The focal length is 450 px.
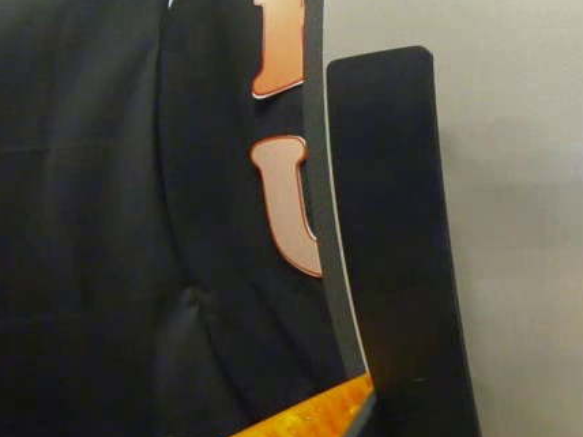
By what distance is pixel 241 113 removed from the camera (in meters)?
0.841

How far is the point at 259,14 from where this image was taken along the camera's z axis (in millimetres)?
818

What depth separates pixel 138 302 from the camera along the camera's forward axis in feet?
2.939

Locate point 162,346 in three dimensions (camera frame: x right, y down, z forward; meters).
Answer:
(-0.302, 0.297, 0.896)

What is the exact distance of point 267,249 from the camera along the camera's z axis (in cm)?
83.2

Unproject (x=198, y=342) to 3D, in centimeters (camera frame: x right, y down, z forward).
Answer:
(-21.8, 28.5, 90.1)

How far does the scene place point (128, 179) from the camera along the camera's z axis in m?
0.929

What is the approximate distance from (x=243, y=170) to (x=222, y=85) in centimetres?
20.3

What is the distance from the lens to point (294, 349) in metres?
0.833

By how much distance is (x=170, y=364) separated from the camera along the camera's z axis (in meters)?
0.889

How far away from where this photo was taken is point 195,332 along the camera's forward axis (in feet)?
2.963

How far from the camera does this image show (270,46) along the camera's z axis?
804 millimetres

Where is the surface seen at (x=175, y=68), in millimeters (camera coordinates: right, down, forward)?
(-292, -355, 936)

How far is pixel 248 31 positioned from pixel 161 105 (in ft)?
0.890

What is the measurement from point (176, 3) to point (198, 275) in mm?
697
